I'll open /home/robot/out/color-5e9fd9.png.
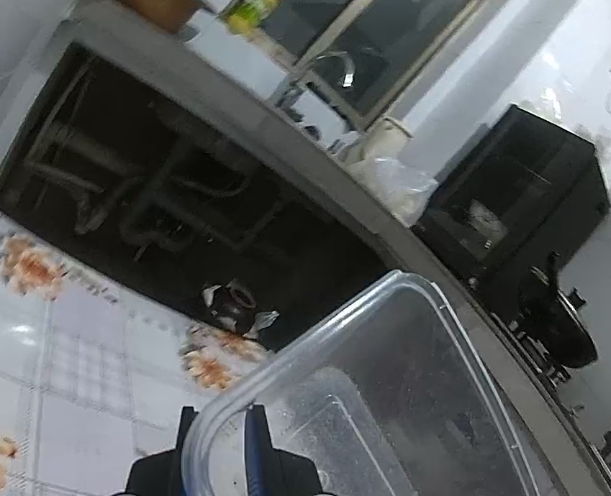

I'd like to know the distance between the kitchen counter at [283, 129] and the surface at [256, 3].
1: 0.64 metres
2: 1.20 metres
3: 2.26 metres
1
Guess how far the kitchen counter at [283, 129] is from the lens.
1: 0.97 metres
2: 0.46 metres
1
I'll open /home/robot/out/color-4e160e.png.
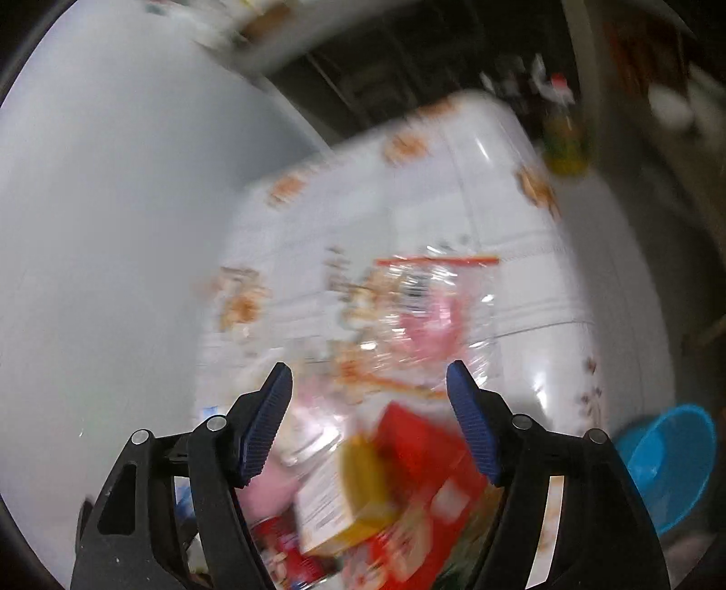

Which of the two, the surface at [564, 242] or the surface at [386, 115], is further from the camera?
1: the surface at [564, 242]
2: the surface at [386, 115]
2
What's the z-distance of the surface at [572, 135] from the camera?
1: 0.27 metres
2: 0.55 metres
2
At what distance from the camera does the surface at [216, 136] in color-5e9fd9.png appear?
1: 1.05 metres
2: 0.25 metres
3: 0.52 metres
1
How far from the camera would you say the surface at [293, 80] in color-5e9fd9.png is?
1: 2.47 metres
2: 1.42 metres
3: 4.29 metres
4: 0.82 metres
2
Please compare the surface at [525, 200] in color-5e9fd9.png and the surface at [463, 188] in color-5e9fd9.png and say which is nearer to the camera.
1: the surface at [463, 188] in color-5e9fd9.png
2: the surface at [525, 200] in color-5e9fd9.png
2
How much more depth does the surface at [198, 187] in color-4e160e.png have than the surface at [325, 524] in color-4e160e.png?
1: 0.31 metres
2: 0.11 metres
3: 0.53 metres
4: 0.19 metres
1
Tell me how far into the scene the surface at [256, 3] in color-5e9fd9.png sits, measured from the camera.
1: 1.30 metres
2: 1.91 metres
1
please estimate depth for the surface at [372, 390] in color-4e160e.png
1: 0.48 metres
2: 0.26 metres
2
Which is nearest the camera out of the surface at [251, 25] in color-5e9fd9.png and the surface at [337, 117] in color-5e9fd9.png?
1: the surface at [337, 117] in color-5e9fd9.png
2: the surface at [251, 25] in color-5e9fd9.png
2
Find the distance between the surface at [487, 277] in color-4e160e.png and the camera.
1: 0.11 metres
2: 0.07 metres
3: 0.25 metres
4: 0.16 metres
3
